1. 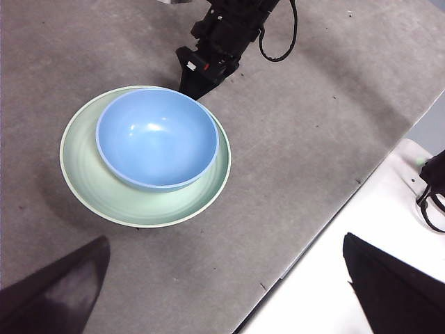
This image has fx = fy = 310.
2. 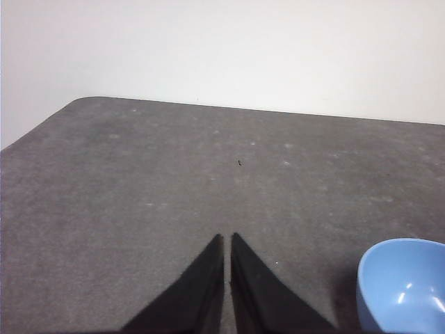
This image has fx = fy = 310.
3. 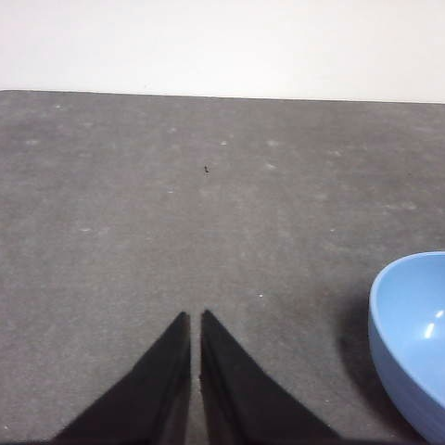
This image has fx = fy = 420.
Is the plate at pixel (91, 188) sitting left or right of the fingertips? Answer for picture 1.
left
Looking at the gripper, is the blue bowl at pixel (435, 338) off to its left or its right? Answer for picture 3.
right
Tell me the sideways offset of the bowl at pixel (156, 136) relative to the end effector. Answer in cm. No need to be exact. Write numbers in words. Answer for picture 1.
nine centimetres to the left
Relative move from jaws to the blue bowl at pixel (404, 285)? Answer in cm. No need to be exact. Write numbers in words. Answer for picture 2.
fifteen centimetres to the right, twelve centimetres down, eleven centimetres forward
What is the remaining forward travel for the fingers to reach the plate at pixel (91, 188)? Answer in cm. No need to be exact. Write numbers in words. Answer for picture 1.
twenty-one centimetres
